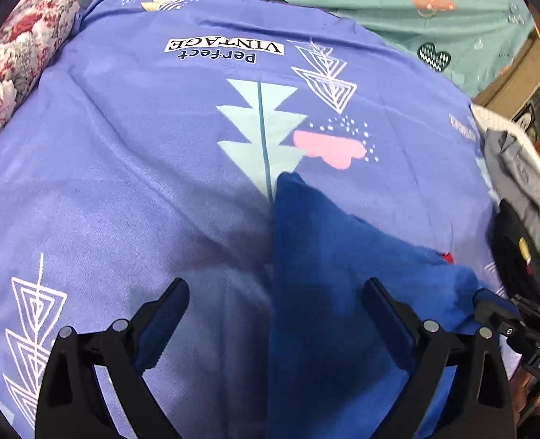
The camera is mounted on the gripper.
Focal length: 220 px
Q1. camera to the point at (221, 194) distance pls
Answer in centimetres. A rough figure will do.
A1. 17 cm

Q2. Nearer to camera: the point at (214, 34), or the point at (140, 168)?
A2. the point at (140, 168)

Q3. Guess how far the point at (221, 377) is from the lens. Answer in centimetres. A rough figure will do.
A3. 12 cm

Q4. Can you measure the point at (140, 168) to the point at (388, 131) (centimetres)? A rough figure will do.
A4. 31 cm

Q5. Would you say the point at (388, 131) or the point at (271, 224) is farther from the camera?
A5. the point at (388, 131)

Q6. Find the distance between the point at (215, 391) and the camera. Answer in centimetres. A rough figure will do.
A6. 11 cm

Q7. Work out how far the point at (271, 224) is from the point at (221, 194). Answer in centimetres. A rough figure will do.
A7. 5 cm

